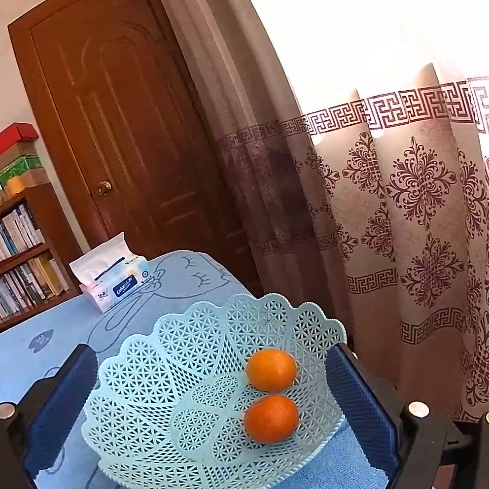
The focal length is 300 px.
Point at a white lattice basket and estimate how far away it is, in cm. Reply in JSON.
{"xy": [166, 407], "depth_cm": 26.3}
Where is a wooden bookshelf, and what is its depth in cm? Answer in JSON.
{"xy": [40, 200], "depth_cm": 123.1}
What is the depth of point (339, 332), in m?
0.215
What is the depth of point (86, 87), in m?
1.208
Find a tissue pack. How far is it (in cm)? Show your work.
Pixel: (109, 271)
Edge pixels: (83, 291), (134, 253)
Span in the image = sqrt((134 - 83)^2 + (291 - 253)^2) = 64 px
Physical span ≈ 12.3 cm
Depth = focal length * physical span / span in the image = 300 * 12.3 / 64 = 57.7 cm
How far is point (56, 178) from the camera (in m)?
1.357
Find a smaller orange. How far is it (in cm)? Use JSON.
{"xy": [270, 418], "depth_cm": 18.6}
